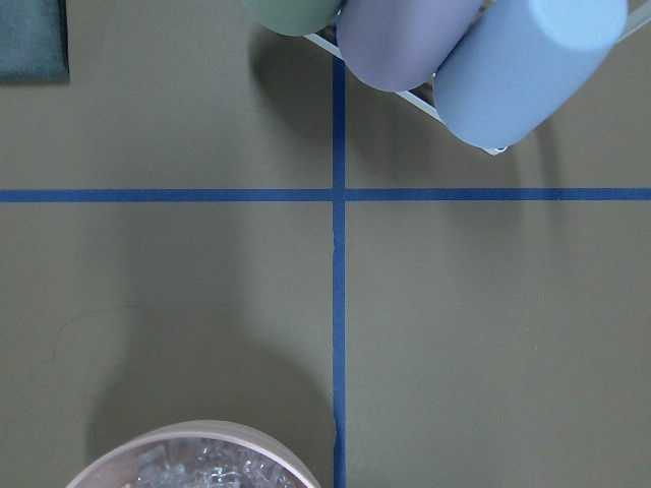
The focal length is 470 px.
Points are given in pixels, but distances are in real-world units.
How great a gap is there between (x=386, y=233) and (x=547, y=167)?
0.476ft

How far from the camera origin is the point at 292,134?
38.3cm

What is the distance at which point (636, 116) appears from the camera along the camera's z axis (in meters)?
0.391

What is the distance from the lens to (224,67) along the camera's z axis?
38.1 cm

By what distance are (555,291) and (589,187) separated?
0.091 metres

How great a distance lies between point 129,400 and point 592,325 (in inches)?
15.20

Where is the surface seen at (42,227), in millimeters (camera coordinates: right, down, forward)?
(-229, -12, 378)

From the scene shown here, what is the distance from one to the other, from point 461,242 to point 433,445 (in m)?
0.170

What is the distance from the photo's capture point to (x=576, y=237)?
39.1cm

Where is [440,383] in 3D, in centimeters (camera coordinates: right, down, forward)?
(9.4, 11.7, 38.9)

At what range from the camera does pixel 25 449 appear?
37.9cm

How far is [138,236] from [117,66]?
0.138m

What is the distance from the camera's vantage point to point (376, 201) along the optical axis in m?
0.386

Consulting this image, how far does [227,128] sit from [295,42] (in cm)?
9.0

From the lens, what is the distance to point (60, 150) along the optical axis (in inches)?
14.86

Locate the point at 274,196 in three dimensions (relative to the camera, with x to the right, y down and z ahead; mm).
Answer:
(-43, -37, 383)

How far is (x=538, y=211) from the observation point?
0.389 m

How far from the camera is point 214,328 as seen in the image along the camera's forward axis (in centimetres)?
38.3
